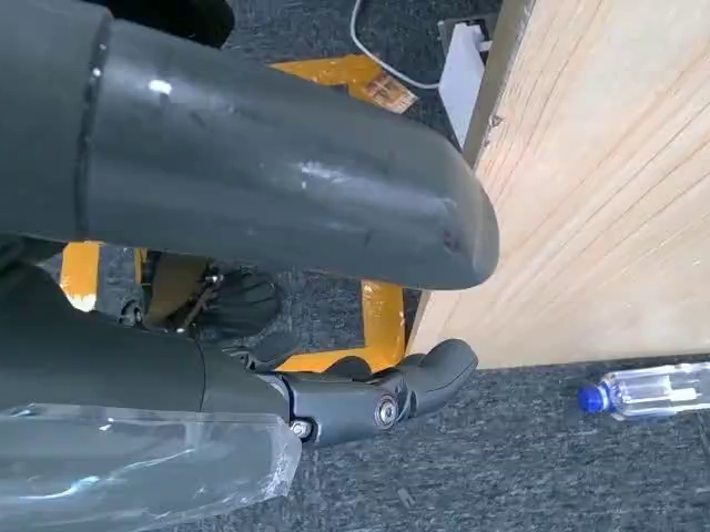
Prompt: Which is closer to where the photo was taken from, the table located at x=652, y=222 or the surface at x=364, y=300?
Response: the table located at x=652, y=222

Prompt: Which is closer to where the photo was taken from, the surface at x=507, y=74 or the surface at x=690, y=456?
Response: the surface at x=507, y=74

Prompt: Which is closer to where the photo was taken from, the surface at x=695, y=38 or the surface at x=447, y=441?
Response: the surface at x=695, y=38

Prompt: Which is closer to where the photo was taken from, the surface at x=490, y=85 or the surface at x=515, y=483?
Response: the surface at x=490, y=85

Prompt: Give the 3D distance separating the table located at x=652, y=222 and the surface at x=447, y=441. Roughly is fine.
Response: 20 inches

